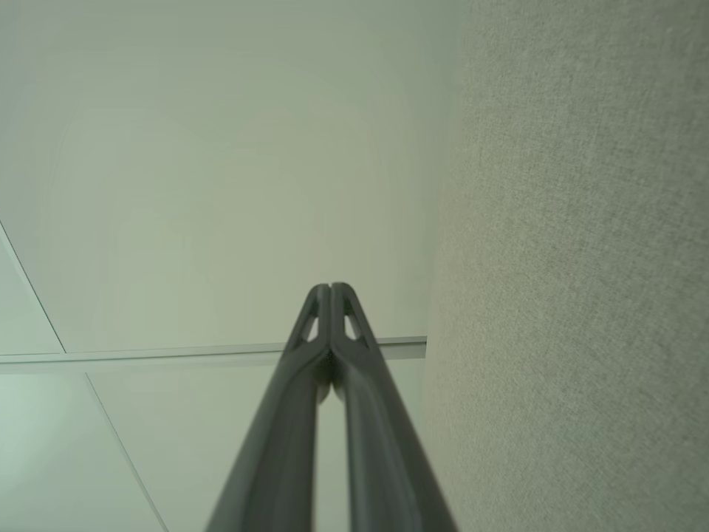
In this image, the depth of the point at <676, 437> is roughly 0.129 meters.
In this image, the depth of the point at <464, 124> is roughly 0.260 meters.
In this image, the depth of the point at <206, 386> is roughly 0.948 meters.
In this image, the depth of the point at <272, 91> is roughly 0.640 meters.
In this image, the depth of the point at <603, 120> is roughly 0.145 meters.
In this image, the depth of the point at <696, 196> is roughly 0.115 meters.
